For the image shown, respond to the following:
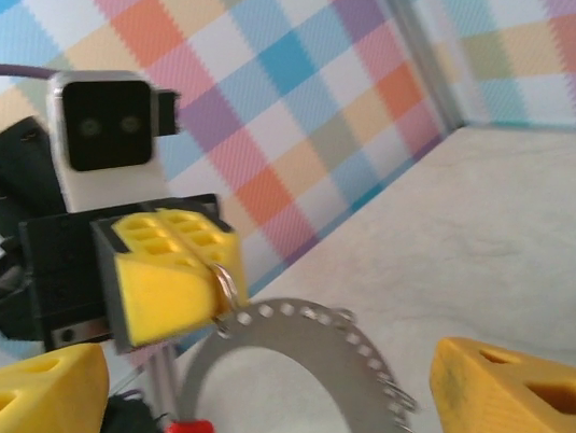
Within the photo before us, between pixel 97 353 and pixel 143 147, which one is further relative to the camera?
pixel 143 147

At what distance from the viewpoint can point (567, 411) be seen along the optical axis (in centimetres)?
7.6

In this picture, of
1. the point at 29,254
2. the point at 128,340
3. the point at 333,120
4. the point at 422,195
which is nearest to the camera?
the point at 128,340

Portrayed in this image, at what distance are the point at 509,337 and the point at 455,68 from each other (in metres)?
0.559

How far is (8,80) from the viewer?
604 mm

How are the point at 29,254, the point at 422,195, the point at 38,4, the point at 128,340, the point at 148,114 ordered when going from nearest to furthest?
the point at 128,340, the point at 29,254, the point at 148,114, the point at 38,4, the point at 422,195

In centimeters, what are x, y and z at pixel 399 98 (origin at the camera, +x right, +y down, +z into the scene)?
(22.6, -23.9, 86.3)

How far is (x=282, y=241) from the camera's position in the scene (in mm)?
837

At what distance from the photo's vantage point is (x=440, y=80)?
0.859m

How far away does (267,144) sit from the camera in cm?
78.0

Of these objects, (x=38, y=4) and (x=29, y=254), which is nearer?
(x=29, y=254)

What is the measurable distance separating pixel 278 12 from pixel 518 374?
2.506 ft

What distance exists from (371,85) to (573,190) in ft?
1.328

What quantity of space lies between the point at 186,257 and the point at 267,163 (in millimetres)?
646

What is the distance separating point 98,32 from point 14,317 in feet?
1.707

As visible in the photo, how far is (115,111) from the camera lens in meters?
0.187

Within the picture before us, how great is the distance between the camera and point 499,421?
7.1 centimetres

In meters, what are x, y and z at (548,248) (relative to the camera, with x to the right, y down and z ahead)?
(0.303, 0.037, 0.510)

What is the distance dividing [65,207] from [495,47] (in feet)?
2.380

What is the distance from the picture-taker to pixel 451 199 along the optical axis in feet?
2.245

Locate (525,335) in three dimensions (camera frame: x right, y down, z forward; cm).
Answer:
(23.8, 11.9, 44.0)

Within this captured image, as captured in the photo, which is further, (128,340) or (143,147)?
(143,147)

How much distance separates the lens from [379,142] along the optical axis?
2.853 feet
